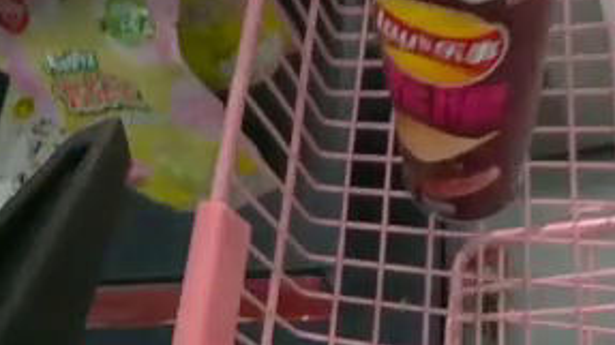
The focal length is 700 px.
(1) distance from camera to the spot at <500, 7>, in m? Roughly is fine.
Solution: 0.22 metres from the camera.
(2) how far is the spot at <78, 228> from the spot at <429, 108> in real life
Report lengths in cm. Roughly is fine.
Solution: My estimate is 20 centimetres.
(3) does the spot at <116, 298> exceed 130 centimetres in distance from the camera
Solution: no
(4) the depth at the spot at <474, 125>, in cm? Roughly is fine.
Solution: The depth is 29 centimetres.
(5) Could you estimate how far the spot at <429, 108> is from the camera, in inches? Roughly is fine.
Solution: 11 inches.
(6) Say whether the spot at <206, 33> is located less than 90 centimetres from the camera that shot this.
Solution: yes
